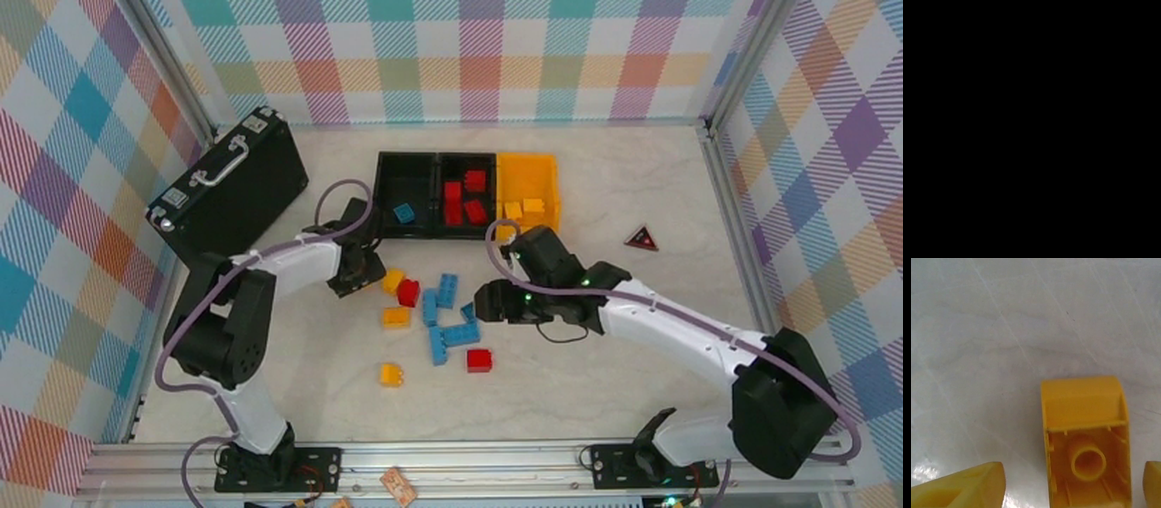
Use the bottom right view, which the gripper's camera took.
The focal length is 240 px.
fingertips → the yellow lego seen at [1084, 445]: 0.6 inches
